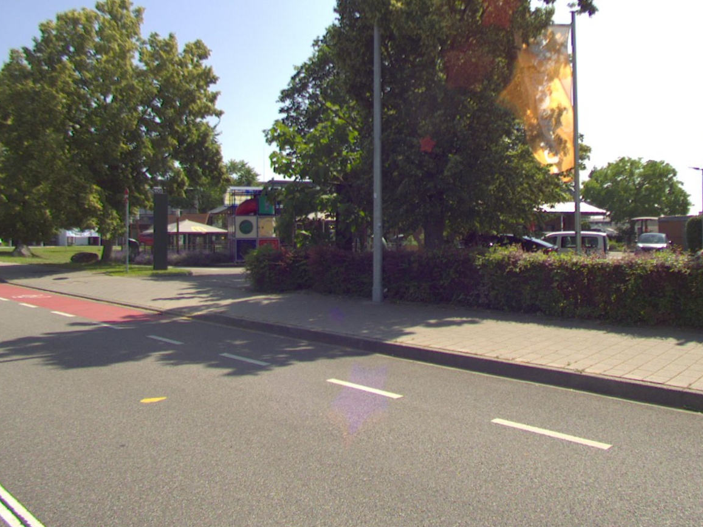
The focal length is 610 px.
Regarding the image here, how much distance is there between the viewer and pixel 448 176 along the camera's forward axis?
37.3 ft

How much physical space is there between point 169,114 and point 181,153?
1.59 metres

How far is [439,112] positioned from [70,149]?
17.4 m

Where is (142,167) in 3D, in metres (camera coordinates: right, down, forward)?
(-8.67, -3.90, 25.43)

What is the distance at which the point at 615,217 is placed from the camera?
75234mm

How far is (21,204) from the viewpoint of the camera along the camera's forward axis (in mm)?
40675

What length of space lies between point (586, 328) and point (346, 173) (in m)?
10.2

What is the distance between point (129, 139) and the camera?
2482cm

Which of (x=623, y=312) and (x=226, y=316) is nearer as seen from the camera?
(x=623, y=312)

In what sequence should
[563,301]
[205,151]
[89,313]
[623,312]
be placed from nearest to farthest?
[623,312]
[563,301]
[89,313]
[205,151]

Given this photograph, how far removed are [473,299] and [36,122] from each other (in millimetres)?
18887

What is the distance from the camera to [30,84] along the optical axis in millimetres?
21661

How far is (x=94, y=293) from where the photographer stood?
1632cm

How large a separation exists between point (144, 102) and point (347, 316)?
56.9 ft

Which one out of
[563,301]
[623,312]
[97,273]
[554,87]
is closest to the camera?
[623,312]

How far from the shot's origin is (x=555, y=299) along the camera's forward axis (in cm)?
942

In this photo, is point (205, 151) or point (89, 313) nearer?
point (89, 313)

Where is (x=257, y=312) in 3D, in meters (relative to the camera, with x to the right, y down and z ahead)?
(-1.67, 0.85, 10.98)

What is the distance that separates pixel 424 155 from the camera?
11599 millimetres

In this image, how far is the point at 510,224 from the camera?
42.5 feet

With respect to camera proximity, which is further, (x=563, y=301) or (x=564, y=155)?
(x=564, y=155)

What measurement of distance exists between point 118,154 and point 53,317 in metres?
12.0

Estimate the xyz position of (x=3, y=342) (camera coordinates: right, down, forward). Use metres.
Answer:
(-4.84, 1.06, 8.76)
